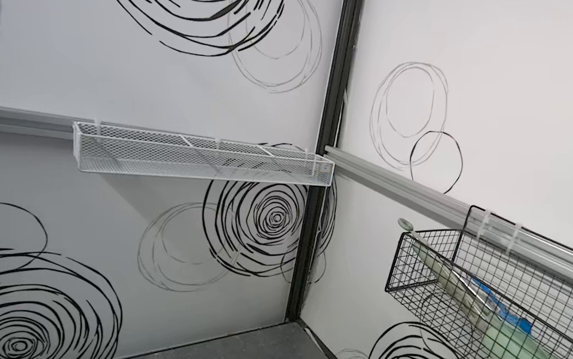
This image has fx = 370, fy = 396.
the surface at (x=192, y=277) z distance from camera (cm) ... 84
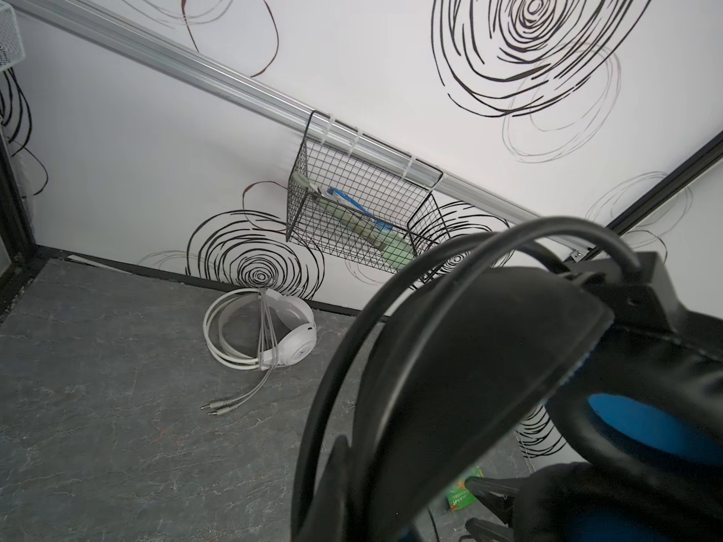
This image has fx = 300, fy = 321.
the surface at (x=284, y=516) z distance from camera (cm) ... 49
